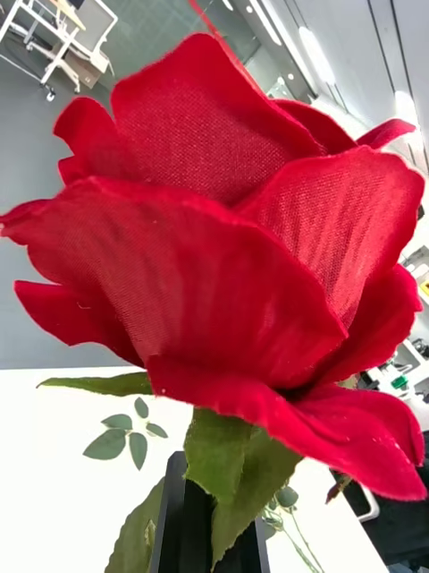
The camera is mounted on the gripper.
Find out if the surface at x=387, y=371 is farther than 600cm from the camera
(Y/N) N
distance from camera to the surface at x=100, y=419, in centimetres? 54.8
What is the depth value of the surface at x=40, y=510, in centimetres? 40.3
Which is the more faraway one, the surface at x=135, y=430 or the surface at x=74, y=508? surface at x=135, y=430
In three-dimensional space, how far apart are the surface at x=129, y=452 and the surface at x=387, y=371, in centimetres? 267.0
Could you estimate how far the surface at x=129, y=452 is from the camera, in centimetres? 54.3
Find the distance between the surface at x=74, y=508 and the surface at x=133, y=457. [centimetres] 12.0
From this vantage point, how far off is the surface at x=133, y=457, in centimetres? 54.0
